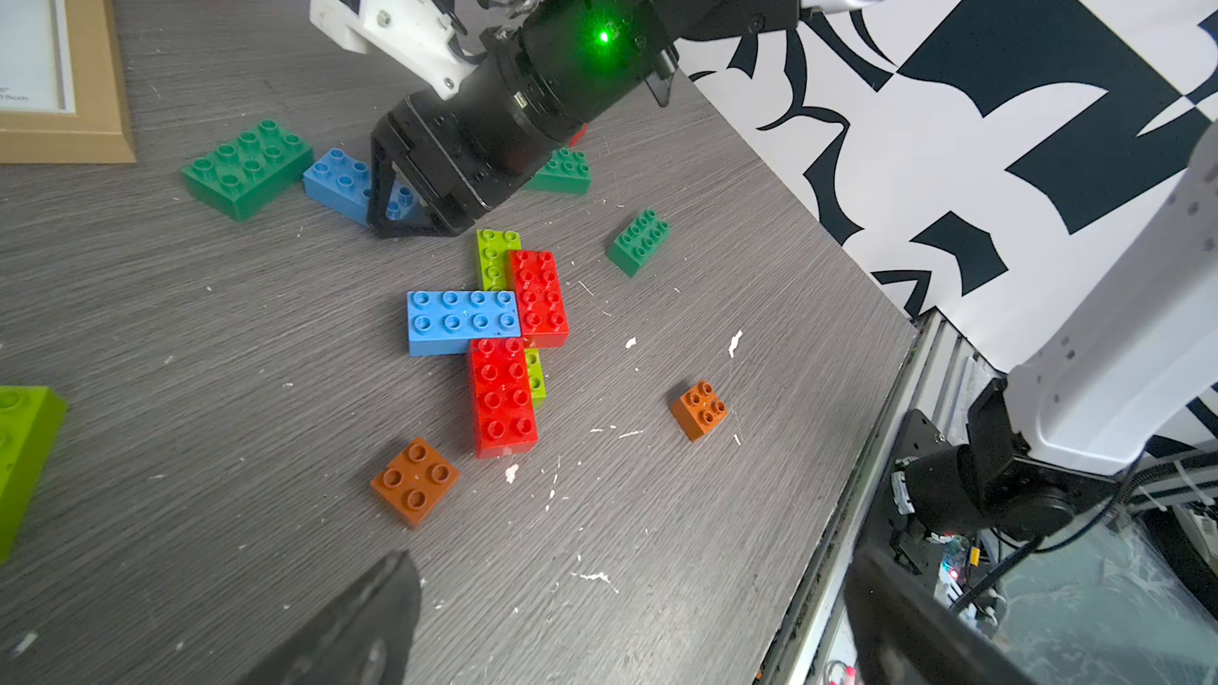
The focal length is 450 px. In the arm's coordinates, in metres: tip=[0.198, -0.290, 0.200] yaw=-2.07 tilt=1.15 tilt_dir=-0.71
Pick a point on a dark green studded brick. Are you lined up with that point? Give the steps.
Dark green studded brick: pixel (636, 243)
Spot straight below the gripper: (470, 635)
Gap right in the picture ≈ 0.087 m
Gap up in the picture ≈ 0.280 m
Picture right, in the arm's axes = (cos(yaw), sin(yaw)) = (cos(-2.07), sin(-2.07)) = (-0.479, -0.878)
Picture up, in the arm's axes = (-sin(yaw), cos(yaw)) = (0.878, -0.479)
Move = gap right * picture right + gap up * picture up = 0.087 * (-0.479, -0.878) + 0.280 * (0.878, -0.479) = (0.204, -0.211) m
New position = tip + move = (0.198, -0.290) + (0.204, -0.211) = (0.402, -0.501) m
Distance to move = sqrt(0.204^2 + (-0.211)^2) = 0.293 m
Lined up (within 0.02 m)? 0.293 >= 0.02, so no
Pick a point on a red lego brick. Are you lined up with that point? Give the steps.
Red lego brick: pixel (534, 273)
Spot straight below the gripper: (470, 635)
Gap right in the picture ≈ -0.003 m
Gap up in the picture ≈ 0.197 m
Picture right, in the arm's axes = (cos(yaw), sin(yaw)) = (cos(-2.07), sin(-2.07)) = (-0.479, -0.878)
Picture up, in the arm's axes = (-sin(yaw), cos(yaw)) = (0.878, -0.479)
Move = gap right * picture right + gap up * picture up = -0.003 * (-0.479, -0.878) + 0.197 * (0.878, -0.479) = (0.174, -0.092) m
New position = tip + move = (0.198, -0.290) + (0.174, -0.092) = (0.372, -0.382) m
Distance to move = sqrt(0.174^2 + (-0.092)^2) = 0.197 m
Lined up (within 0.02 m)? 0.197 >= 0.02, so no
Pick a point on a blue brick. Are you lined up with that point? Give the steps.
Blue brick: pixel (449, 318)
Spot straight below the gripper: (470, 635)
Gap right in the picture ≈ -0.048 m
Gap up in the picture ≈ 0.147 m
Picture right, in the arm's axes = (cos(yaw), sin(yaw)) = (cos(-2.07), sin(-2.07)) = (-0.479, -0.878)
Picture up, in the arm's axes = (-sin(yaw), cos(yaw)) = (0.878, -0.479)
Move = gap right * picture right + gap up * picture up = -0.048 * (-0.479, -0.878) + 0.147 * (0.878, -0.479) = (0.152, -0.028) m
New position = tip + move = (0.198, -0.290) + (0.152, -0.028) = (0.350, -0.318) m
Distance to move = sqrt(0.152^2 + (-0.028)^2) = 0.155 m
Lined up (within 0.02 m)? 0.155 >= 0.02, so no
